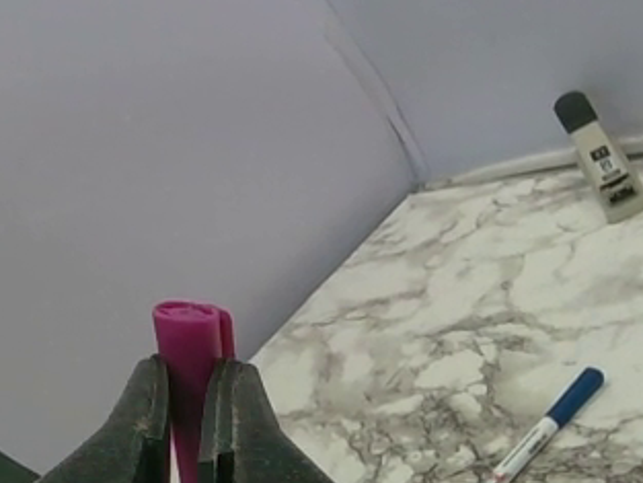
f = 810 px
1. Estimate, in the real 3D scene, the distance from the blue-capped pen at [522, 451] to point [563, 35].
391 mm.
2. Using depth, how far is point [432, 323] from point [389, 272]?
134 mm.
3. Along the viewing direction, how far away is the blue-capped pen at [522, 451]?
467 mm.
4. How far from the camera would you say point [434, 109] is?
876 mm.
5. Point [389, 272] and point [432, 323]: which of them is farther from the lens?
Point [389, 272].
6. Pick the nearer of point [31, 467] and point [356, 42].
Point [31, 467].
